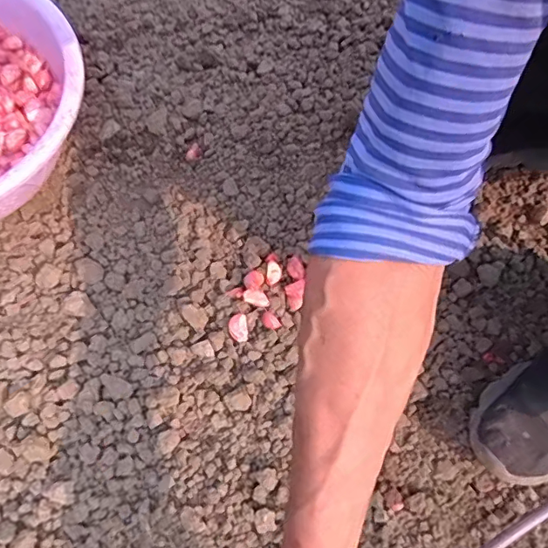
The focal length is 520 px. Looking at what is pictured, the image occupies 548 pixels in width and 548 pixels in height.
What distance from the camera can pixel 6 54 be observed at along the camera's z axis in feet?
2.206

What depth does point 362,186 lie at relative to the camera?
30.7cm

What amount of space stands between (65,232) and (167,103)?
0.227 meters

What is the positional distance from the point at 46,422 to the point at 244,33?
1.974ft

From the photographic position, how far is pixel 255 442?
54.7 centimetres

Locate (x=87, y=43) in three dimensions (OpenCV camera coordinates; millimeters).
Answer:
(-275, -341, 772)

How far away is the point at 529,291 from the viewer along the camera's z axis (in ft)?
2.045

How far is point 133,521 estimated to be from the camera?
20.33 inches

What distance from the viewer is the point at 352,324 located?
308 millimetres

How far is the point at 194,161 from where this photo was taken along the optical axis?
696 millimetres

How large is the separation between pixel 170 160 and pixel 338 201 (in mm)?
434

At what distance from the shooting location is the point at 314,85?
73.5 cm

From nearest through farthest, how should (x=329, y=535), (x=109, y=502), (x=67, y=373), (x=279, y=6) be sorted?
(x=329, y=535), (x=109, y=502), (x=67, y=373), (x=279, y=6)

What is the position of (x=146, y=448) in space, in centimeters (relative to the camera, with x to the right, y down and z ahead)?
(-13.2, 18.0, 54.0)

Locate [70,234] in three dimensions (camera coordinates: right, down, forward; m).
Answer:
(-0.251, -0.049, 0.643)

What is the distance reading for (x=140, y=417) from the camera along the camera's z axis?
550mm

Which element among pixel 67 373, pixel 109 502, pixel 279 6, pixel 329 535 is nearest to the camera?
pixel 329 535

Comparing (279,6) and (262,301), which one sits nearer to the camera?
(262,301)

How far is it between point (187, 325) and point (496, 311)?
0.360 metres

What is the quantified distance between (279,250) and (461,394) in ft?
0.867

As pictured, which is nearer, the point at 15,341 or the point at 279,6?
the point at 15,341

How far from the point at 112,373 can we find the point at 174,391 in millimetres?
77
